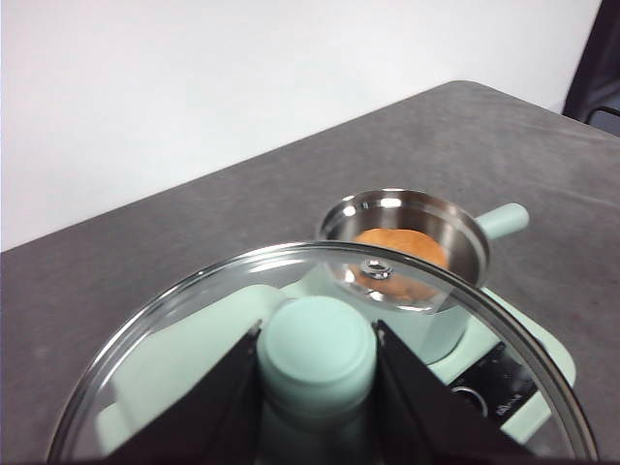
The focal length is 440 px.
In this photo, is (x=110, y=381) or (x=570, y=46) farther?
(x=570, y=46)

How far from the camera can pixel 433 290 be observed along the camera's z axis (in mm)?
179

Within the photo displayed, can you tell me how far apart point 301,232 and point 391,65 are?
451 millimetres

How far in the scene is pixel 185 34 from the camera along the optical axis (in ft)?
1.95

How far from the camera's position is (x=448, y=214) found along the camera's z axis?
0.43 metres

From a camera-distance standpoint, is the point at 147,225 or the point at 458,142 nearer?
the point at 147,225

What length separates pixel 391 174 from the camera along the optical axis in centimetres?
72.9

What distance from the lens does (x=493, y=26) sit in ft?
3.32

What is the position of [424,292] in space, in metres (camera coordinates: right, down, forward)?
(0.044, 0.024, 0.181)

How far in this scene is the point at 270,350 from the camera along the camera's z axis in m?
0.11

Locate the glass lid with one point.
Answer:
[195, 319]

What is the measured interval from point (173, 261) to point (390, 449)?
20.59 inches

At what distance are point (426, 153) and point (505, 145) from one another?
150mm

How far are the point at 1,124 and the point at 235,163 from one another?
13.12 inches

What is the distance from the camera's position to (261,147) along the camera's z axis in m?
0.78

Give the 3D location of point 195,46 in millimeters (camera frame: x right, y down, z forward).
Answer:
(-169, -258, 612)

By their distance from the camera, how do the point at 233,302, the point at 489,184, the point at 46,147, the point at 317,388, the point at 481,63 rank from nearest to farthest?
1. the point at 317,388
2. the point at 233,302
3. the point at 46,147
4. the point at 489,184
5. the point at 481,63

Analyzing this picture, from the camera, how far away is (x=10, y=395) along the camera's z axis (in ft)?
1.42
